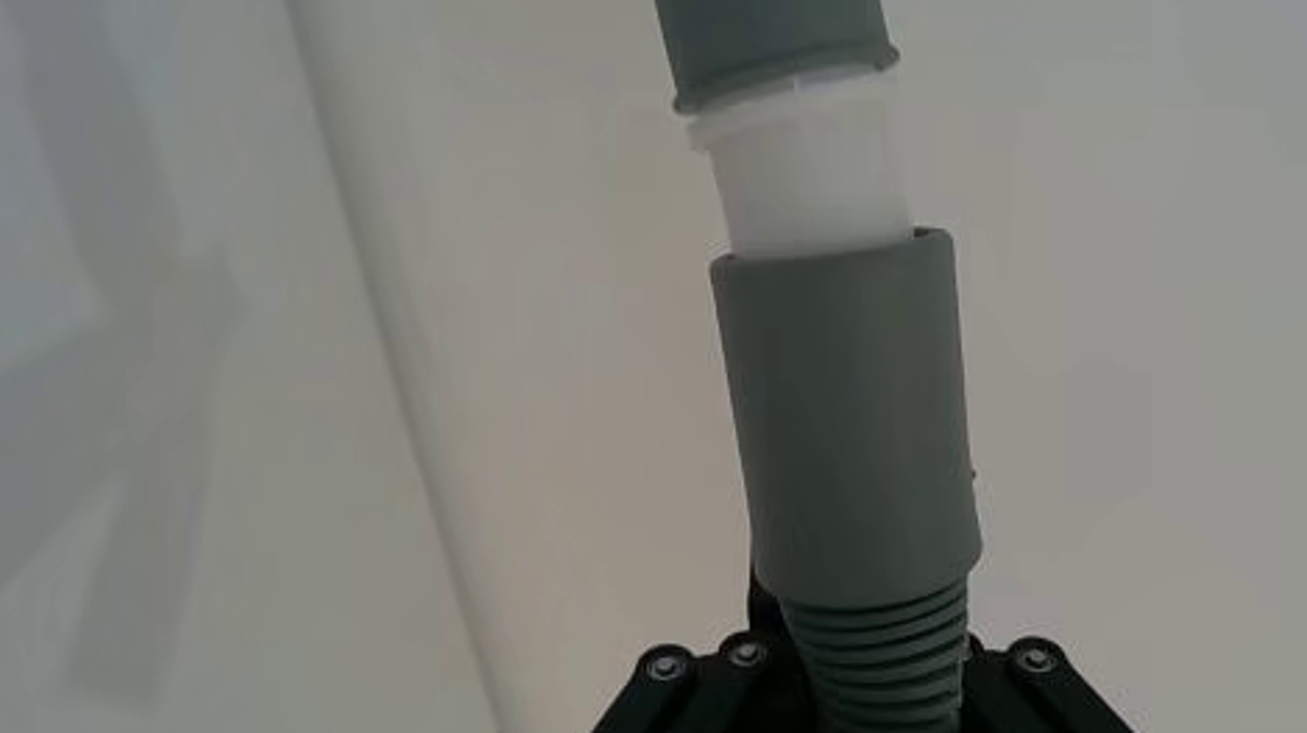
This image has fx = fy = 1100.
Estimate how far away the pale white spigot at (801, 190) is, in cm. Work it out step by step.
Real size ~ 2.0 cm
Endpoints: (787, 82), (810, 250)
Size in the image = sqrt((810 - 787)**2 + (250 - 82)**2) = 170 px
Distance from the camera = focal length * real size / size in the image = 1100 * 2.0 / 170 = 12.9 cm
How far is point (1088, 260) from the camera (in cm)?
32.2
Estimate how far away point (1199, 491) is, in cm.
33.8
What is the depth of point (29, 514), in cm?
19.1
